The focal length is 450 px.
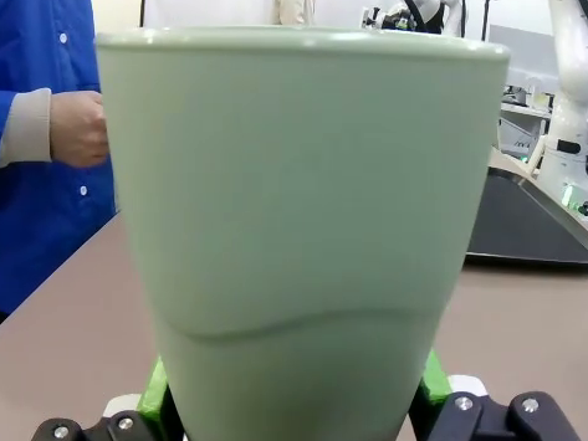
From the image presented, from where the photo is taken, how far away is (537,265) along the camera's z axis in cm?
40.0

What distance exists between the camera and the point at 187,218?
0.217 feet

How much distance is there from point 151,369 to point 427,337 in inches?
8.04

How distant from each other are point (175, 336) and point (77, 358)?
20.4 cm

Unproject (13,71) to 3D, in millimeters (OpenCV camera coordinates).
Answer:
(-338, -176, 448)

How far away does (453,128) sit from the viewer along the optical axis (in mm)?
62

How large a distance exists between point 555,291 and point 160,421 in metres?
0.37

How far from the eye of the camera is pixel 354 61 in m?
0.05

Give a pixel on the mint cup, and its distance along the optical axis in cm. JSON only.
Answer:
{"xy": [296, 255], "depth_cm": 6.7}

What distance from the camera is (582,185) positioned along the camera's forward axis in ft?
2.70

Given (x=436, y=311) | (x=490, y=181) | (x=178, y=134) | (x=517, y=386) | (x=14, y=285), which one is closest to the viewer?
(x=178, y=134)

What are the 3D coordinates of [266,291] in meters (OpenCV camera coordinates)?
(-0.004, 0.011, 0.070)

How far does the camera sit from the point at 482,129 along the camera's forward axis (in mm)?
66

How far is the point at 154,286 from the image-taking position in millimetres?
79

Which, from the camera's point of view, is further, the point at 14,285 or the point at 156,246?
the point at 14,285

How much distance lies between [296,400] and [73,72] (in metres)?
0.60

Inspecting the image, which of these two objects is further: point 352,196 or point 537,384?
point 537,384

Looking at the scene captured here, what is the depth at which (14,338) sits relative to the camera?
24.8 centimetres
